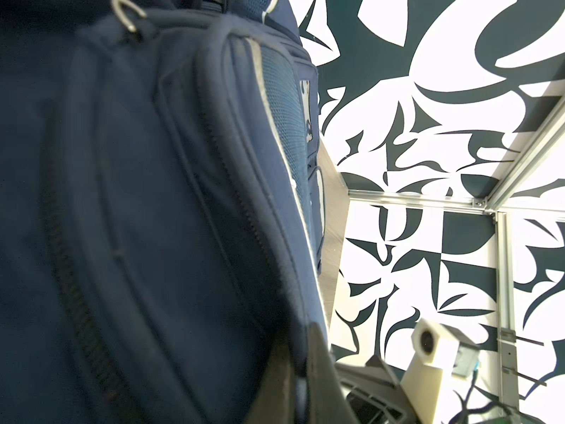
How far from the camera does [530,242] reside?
62.3cm

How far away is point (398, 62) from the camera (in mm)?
372

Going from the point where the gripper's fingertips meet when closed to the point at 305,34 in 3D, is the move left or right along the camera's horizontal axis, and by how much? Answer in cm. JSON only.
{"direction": "right", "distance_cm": 3.2}

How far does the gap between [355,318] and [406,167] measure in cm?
46.6

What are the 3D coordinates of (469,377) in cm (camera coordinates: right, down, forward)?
(17.1, 14.1, 21.2)

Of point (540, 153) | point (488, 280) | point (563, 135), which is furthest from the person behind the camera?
point (488, 280)

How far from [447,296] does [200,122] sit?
2.727 ft

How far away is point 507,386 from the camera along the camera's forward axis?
1.805 feet

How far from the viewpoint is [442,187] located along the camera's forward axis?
0.690m

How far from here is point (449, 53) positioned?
0.337m

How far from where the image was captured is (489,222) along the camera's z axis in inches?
26.78

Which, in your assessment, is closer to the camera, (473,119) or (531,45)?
(531,45)

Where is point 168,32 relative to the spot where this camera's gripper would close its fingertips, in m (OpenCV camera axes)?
(-0.040, -0.099, -0.023)

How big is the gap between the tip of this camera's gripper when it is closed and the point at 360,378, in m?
0.174

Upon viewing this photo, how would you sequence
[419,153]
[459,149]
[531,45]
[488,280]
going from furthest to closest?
[488,280], [419,153], [459,149], [531,45]

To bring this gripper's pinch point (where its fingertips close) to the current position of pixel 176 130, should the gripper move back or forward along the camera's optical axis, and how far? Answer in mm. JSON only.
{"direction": "back", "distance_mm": 28}

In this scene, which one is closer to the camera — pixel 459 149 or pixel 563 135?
pixel 563 135

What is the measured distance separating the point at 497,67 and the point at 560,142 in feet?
0.622

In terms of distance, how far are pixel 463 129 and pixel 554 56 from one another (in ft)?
0.566

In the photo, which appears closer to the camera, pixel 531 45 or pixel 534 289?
pixel 531 45

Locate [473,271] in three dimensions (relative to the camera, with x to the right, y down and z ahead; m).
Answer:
(0.557, 0.160, 0.666)

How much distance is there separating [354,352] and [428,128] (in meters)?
0.632

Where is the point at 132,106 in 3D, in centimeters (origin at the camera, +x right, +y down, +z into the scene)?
(-4.1, -2.7, 6.7)

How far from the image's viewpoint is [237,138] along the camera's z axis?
6.8 cm

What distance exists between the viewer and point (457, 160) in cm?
56.4

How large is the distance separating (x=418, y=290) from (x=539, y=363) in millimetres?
288

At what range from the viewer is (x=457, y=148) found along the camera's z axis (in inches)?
20.54
